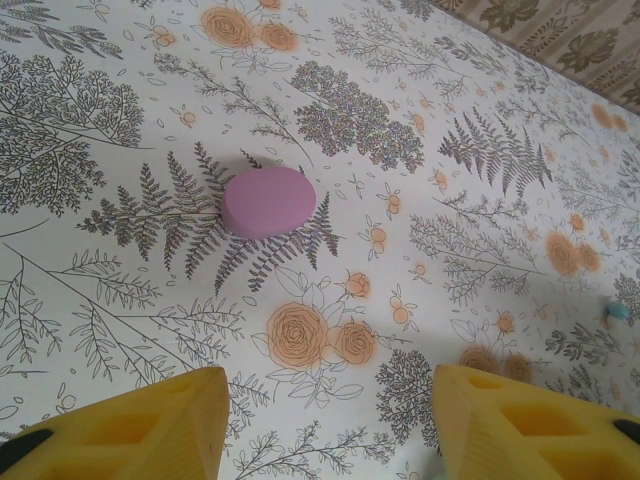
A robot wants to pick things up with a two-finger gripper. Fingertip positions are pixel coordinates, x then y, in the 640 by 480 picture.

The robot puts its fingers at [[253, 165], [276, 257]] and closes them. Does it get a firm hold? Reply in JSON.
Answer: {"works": true}

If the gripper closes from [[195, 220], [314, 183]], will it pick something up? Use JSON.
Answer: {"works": true}

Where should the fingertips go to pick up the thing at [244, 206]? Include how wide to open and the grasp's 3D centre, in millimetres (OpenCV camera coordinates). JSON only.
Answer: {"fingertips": [[251, 167], [277, 255]], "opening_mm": 63, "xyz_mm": [-39, -20, 255]}

